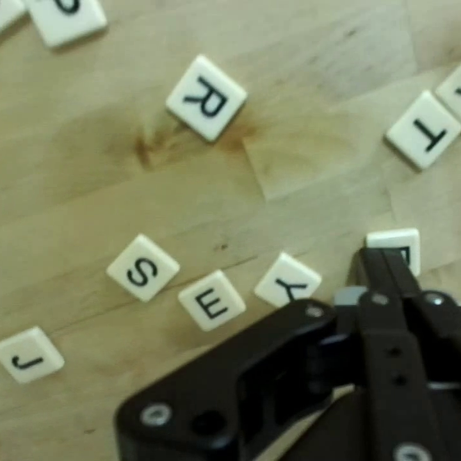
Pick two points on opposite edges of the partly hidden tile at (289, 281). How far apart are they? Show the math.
True span ≈ 1.9 cm
Edge pixels: (274, 306), (302, 263)
Apparent span = sqrt((302 - 274)^2 + (306 - 263)^2) = 51 px
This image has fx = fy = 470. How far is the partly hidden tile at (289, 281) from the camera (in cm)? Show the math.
Distance = focal length * true span / apparent span = 470 * 1.9 / 51 = 17.5 cm
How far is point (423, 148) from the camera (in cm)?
15.5
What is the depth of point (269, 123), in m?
0.153
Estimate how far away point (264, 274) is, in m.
0.174
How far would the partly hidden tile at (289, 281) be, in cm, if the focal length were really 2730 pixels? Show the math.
Distance = focal length * true span / apparent span = 2730 * 1.9 / 51 = 101.7 cm
